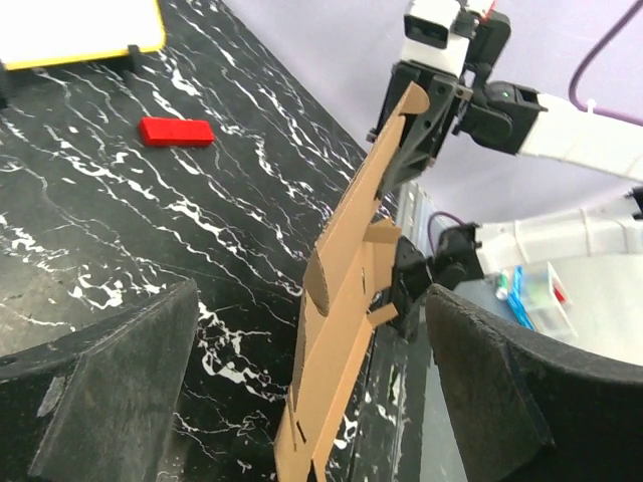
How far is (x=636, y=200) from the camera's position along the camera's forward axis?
0.477 metres

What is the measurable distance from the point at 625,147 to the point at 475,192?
432 mm

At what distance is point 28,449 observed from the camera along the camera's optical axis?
0.206ft

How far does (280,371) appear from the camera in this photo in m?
0.434

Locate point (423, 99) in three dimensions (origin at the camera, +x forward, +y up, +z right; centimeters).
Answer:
(34.0, 12.5, 9.5)

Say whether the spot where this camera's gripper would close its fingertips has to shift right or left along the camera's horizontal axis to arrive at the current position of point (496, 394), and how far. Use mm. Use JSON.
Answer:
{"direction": "right", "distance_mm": 43}

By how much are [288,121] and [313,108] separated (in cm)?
9.3

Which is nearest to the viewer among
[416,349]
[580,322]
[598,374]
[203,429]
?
[598,374]

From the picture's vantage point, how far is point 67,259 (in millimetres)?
332

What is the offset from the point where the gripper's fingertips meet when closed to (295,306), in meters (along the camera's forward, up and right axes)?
(0.339, -0.059, -0.021)

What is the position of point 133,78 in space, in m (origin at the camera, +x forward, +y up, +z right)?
(0.460, 0.195, -0.214)

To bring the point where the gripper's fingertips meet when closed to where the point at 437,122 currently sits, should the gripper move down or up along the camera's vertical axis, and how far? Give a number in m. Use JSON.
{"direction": "up", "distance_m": 0.136}

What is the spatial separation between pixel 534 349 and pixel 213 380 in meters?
0.345

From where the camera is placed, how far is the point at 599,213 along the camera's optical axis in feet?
1.613

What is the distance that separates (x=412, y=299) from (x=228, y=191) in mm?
349

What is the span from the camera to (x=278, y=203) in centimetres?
54.6

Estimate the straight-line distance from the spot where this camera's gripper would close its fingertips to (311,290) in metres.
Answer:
0.054

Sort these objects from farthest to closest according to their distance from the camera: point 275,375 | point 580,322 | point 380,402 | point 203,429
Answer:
point 580,322, point 380,402, point 275,375, point 203,429

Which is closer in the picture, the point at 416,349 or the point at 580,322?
the point at 416,349

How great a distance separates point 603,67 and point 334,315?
61.2 cm

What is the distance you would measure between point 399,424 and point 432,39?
0.462 meters

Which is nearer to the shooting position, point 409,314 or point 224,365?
point 224,365

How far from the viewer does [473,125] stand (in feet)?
1.424

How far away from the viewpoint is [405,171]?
0.397 meters

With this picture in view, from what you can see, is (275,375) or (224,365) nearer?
(224,365)

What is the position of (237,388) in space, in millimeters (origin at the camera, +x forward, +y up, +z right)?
(391, -144, -76)

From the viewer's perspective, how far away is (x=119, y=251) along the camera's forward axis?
0.366 m
